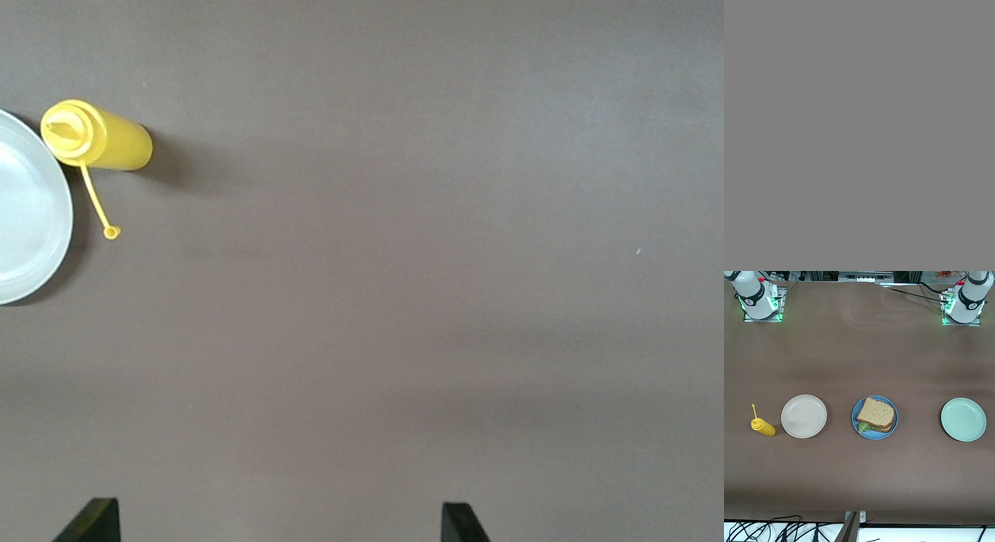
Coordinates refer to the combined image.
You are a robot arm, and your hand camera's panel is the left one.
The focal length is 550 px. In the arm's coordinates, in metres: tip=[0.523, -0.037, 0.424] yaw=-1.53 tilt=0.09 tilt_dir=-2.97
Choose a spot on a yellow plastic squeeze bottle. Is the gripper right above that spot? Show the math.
Yellow plastic squeeze bottle: pixel (98, 137)
Spot straight below the gripper: (302, 290)
Offset right in the image ≈ -0.149 m
Offset up in the image ≈ 0.142 m
Image right, in the arm's axes = (cos(yaw), sin(yaw)) = (cos(-1.53), sin(-1.53)) = (0.041, -0.999)
Image up, in the arm's axes = (-sin(yaw), cos(yaw)) = (0.999, 0.041)
Move = offset right * image right + offset up * image up = -0.149 * (0.041, -0.999) + 0.142 * (0.999, 0.041) = (0.136, 0.155) m
New position = tip + move = (0.523, -0.037) + (0.136, 0.155) = (0.659, 0.118) m
Length of the move = sqrt(0.136^2 + 0.155^2) = 0.206 m
Lined up (within 0.02 m)? 0.206 >= 0.02, so no
